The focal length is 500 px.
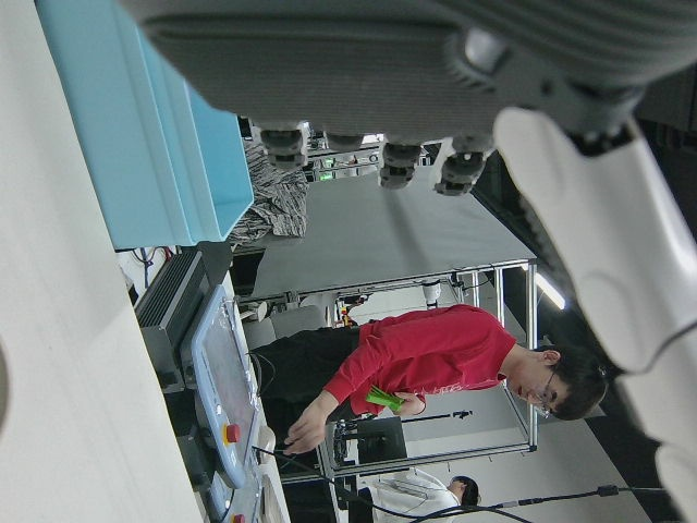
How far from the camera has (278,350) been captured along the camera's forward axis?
171.7 centimetres

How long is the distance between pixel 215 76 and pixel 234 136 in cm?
68.3

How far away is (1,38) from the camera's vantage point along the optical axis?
42.0 centimetres

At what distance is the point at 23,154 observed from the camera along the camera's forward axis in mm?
428

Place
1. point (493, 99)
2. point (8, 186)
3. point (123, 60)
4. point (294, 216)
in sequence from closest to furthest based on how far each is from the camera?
point (493, 99) → point (8, 186) → point (123, 60) → point (294, 216)

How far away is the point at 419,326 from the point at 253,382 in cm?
75.1

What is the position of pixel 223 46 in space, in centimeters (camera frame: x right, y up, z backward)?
(-2.0, 3.4, -8.0)

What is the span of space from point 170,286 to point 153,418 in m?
0.26

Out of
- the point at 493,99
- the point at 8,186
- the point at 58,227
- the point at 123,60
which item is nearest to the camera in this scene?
the point at 493,99

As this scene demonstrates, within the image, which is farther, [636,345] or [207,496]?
[207,496]

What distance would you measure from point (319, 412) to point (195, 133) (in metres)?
1.06

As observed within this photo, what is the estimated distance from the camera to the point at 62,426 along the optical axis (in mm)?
430

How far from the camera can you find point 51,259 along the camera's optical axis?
44.7 cm

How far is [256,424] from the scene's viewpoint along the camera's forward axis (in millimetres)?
1010

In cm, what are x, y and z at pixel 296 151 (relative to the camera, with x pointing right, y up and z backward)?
(-1.8, 3.5, -16.6)

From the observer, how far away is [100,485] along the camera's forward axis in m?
0.47

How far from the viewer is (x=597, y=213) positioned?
0.256ft

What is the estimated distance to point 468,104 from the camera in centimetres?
8.4

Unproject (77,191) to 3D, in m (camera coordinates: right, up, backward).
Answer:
(-0.273, 0.068, -0.503)

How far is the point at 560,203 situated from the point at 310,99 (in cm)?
4.6

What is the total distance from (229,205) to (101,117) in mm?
246

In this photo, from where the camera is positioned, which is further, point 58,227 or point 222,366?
point 222,366

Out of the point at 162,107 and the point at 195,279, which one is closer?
the point at 162,107
